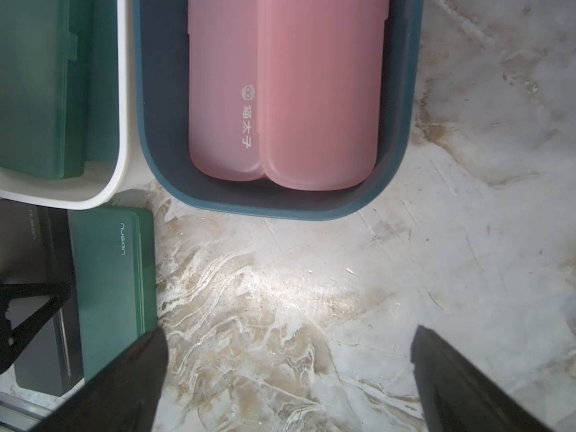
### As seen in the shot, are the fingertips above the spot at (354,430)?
yes

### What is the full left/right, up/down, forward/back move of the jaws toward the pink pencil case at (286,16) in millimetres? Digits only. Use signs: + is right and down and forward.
(-4, -103, +117)

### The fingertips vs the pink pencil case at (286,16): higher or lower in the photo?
lower

